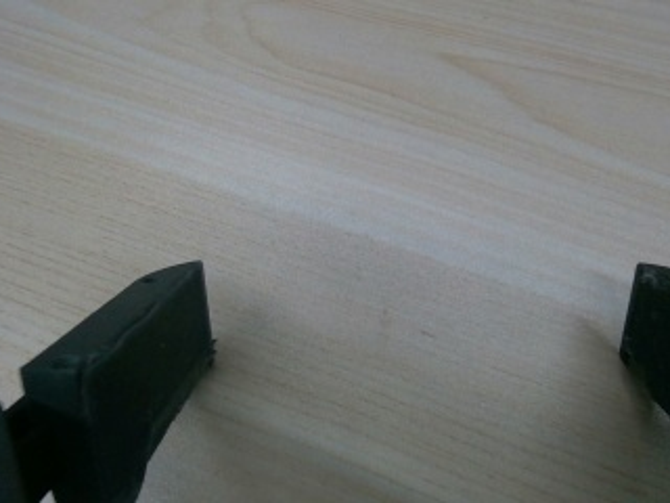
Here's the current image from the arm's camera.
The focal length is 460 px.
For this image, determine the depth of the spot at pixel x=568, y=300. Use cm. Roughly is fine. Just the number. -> 10
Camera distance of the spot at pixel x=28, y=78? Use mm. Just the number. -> 148
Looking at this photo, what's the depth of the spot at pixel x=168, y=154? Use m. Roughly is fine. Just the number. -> 0.13
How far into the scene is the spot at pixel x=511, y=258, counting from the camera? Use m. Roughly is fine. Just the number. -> 0.11
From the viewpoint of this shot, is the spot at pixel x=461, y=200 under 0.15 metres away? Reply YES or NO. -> YES
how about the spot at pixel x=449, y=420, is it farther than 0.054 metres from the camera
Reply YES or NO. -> YES
